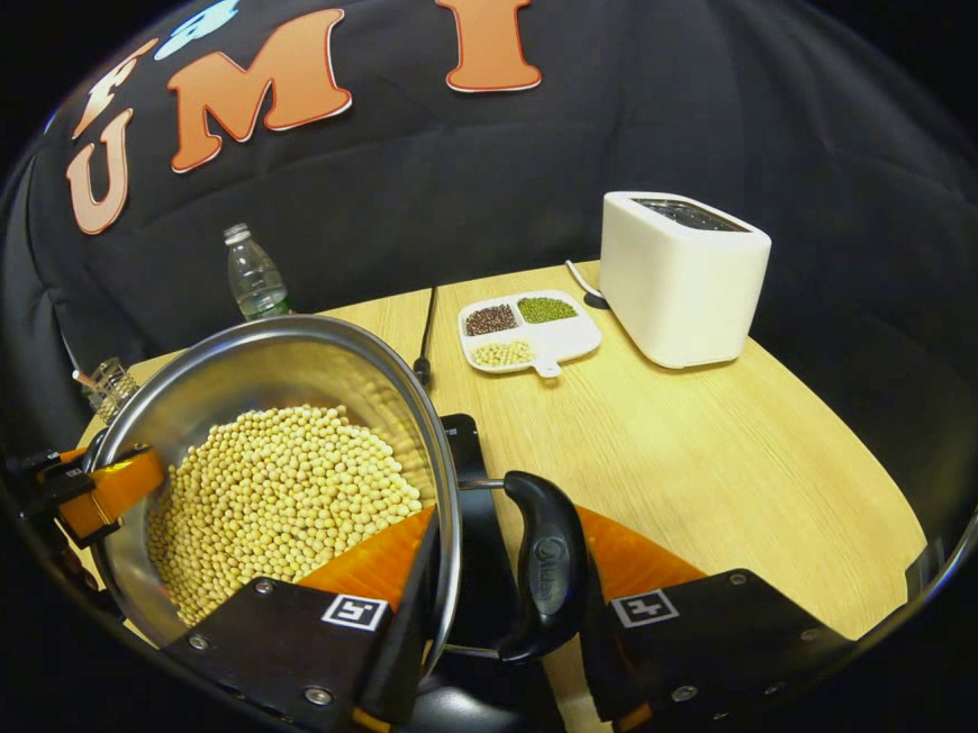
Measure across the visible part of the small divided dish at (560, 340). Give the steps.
Actual size: about 14.9 cm
Edges: (462, 347), (596, 325)
Apparent size = sqrt((596 - 462)^2 + (347 - 325)^2) = 136 px
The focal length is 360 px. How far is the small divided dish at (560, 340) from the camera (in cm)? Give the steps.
Distance from the camera = focal length * actual size / apparent size = 360 * 14.9 / 136 = 39.4 cm
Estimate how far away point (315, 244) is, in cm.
54.5
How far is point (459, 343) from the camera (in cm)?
41.8
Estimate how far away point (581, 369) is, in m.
0.342
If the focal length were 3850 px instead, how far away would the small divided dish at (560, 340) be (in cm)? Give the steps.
Distance from the camera = focal length * actual size / apparent size = 3850 * 14.9 / 136 = 421.8 cm
